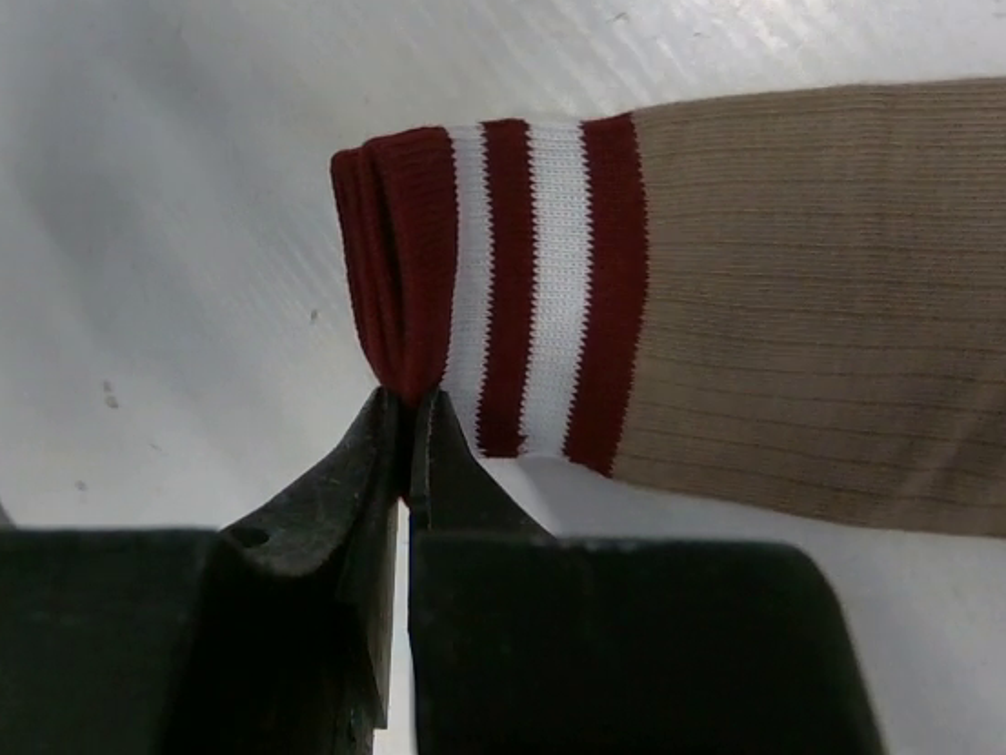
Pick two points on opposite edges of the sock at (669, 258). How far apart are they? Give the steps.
Actual span ≈ 7.8 cm
Endpoints: (669, 106), (669, 490)
Span in pixels = 490 - 106 = 384 px
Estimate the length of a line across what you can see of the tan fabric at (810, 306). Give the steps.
Actual span ≈ 8.1 cm
Endpoints: (810, 93), (810, 515)
Span in pixels = 515 - 93 = 422 px
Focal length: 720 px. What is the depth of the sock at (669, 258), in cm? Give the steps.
Distance = focal length × actual span / span in pixels = 720 × 7.8 / 384 = 14.6 cm
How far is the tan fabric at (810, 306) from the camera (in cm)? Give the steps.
Distance = focal length × actual span / span in pixels = 720 × 8.1 / 422 = 13.8 cm
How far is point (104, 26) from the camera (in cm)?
18.4
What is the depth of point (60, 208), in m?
0.206
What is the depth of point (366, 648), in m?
0.067
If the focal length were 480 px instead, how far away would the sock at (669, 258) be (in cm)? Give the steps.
Distance = focal length × actual span / span in pixels = 480 × 7.8 / 384 = 9.8 cm
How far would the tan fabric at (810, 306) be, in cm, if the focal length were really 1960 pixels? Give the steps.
Distance = focal length × actual span / span in pixels = 1960 × 8.1 / 422 = 37.6 cm
